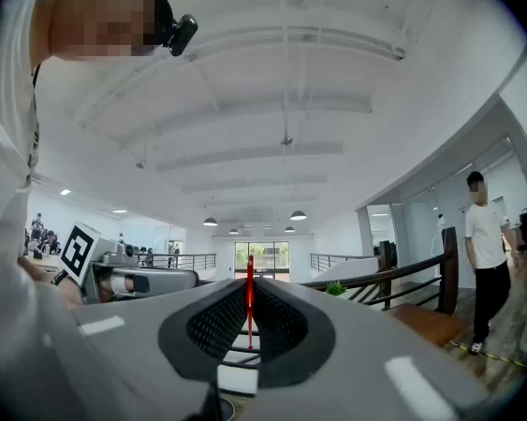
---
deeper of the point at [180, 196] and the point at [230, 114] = the point at [180, 196]
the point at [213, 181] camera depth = 5.00 metres
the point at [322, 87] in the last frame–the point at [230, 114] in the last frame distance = 1.73 metres
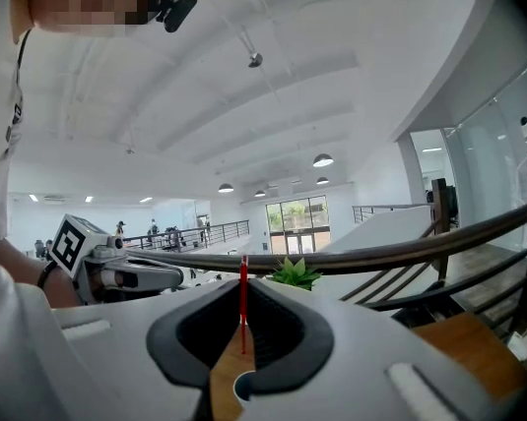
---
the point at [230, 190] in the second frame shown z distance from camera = 5.04 metres
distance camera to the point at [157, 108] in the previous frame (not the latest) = 1.99 metres
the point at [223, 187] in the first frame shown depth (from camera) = 5.19 metres
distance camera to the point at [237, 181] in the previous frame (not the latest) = 5.19 metres
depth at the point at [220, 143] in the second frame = 4.61 metres
